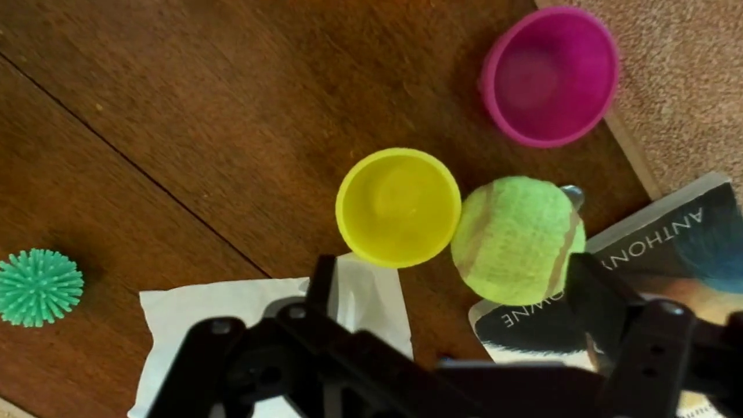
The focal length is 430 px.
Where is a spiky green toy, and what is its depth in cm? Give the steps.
Location: (39, 289)
Endpoints: (42, 248), (42, 326)
Size in pixels = 326 − 248 = 78 px
Physical size ≈ 3.9 cm
Depth = focal length × physical size / size in pixels = 430 × 3.9 / 78 = 21.5 cm
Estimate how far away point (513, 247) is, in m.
0.185
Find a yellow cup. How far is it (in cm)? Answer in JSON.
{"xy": [398, 207], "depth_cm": 23.2}
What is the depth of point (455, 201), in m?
0.202
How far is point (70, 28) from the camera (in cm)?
19.8
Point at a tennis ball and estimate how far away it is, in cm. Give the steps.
Location: (518, 241)
Endpoints: (505, 305), (531, 178)
Size in pixels = √((531 − 505)² + (305 − 178)²) = 130 px
Physical size ≈ 6.1 cm
Depth = focal length × physical size / size in pixels = 430 × 6.1 / 130 = 20.2 cm
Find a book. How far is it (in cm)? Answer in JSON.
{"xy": [656, 258], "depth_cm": 24.1}
